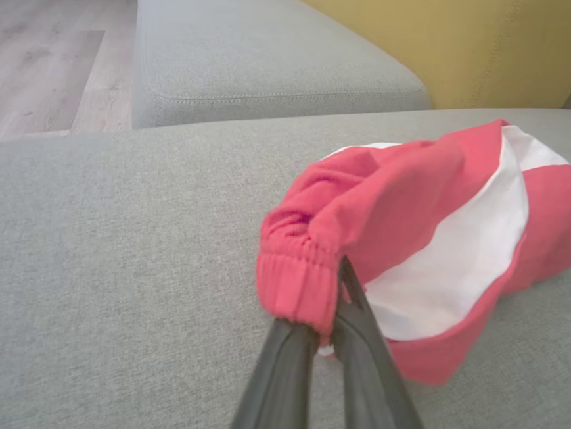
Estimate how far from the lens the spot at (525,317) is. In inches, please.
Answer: 7.2 in
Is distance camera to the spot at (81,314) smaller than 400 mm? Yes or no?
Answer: yes
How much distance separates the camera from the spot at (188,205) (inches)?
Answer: 9.9 in
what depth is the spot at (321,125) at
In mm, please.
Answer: 375 mm
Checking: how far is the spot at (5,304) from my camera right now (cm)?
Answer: 18.7 cm
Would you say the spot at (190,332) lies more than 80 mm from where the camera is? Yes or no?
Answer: yes
